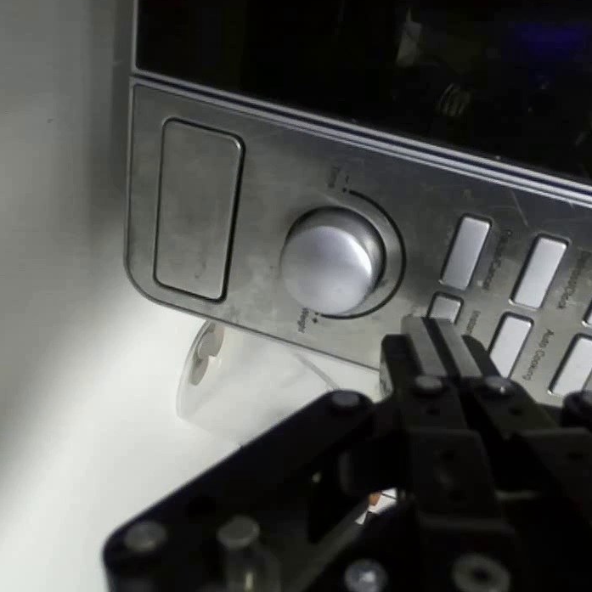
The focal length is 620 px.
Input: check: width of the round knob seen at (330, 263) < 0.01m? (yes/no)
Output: No
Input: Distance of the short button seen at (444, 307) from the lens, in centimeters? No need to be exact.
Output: The z-distance from the camera to the short button seen at (444, 307) is 19cm.
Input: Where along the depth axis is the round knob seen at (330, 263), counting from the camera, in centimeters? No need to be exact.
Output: The distance between the lens and the round knob seen at (330, 263) is 18cm.
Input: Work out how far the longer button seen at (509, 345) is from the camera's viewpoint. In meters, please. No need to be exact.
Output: Seen from the camera, the longer button seen at (509, 345) lies at a depth of 0.19m.
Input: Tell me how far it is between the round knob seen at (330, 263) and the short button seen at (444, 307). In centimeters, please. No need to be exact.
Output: The distance separating the round knob seen at (330, 263) and the short button seen at (444, 307) is roughly 4cm.
